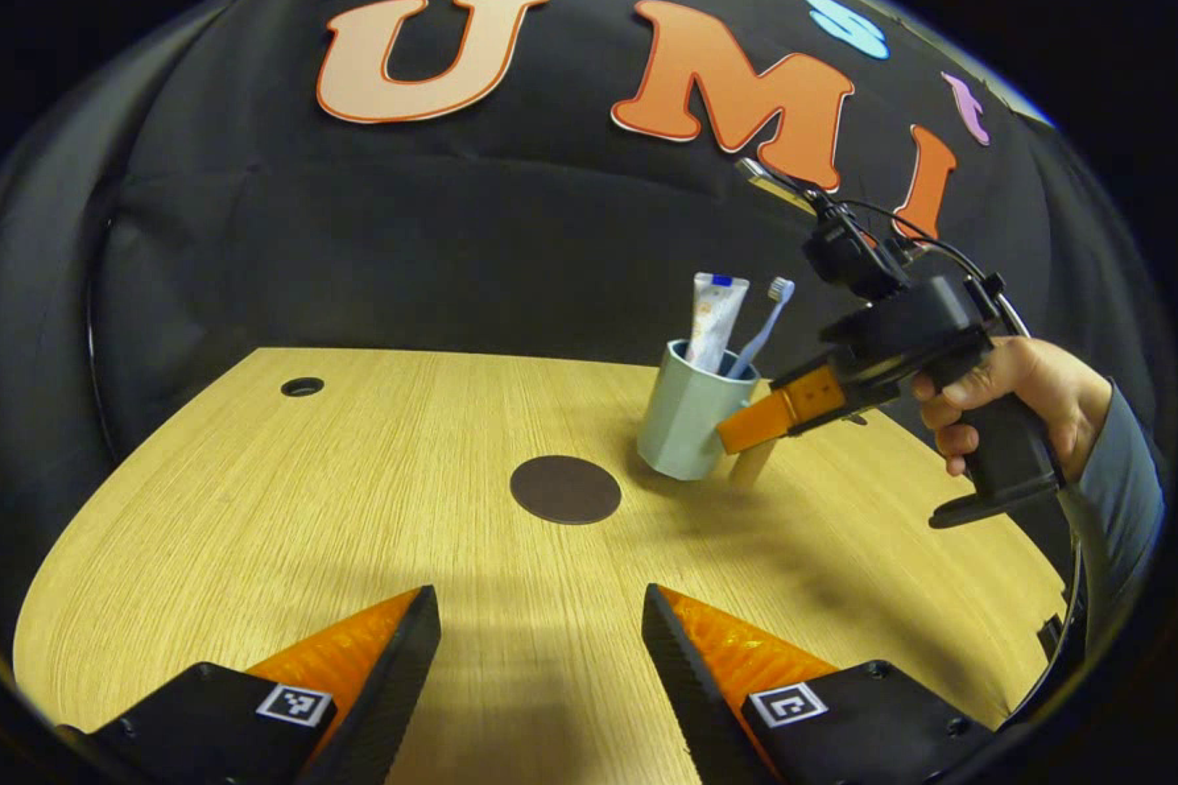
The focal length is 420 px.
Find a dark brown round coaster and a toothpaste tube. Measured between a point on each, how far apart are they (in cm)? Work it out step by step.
Dark brown round coaster: at (562, 486), depth: about 37.2 cm
Toothpaste tube: at (720, 290), depth: about 29.3 cm
Offset in the image plane: about 21.7 cm
Depth offset = 37.2 - 29.3 = 7.9 cm
Total distance = sqrt(offset in the image plane^2 + depth offset^2) = sqrt(21.7^2 + 7.9^2) = 23.1 cm
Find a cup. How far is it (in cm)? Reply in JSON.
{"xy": [697, 396], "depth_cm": 30.7}
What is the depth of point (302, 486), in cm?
32.6
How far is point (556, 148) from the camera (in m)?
0.44
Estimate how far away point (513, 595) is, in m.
0.26
